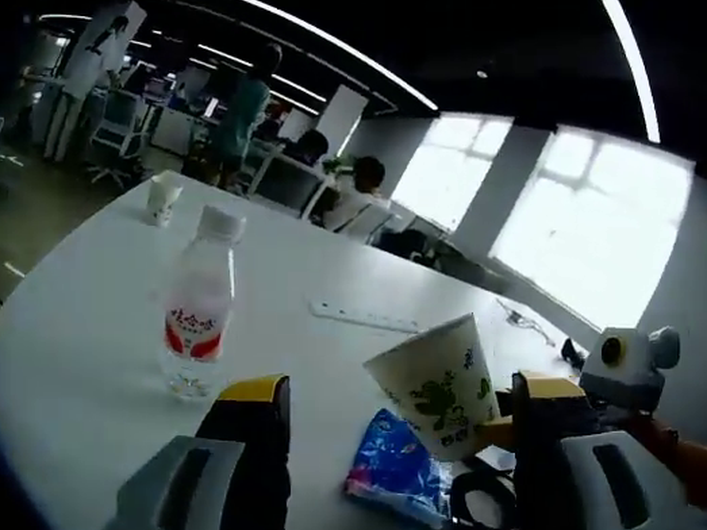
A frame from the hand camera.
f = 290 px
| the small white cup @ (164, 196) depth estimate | 0.432 meters. |
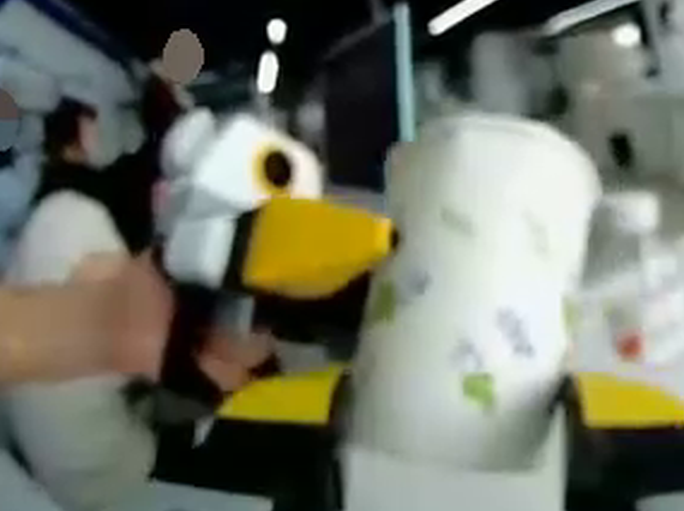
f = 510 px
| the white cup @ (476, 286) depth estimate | 0.108 meters. |
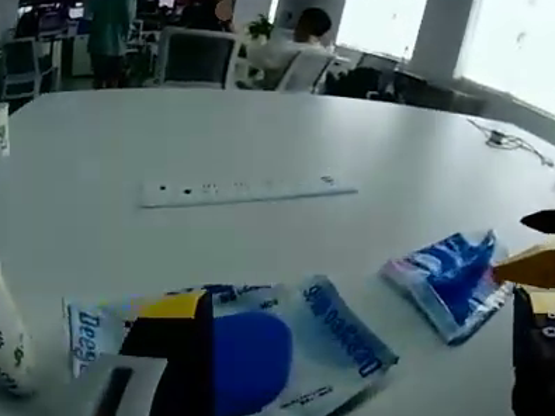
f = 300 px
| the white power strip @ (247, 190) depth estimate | 0.377 meters. |
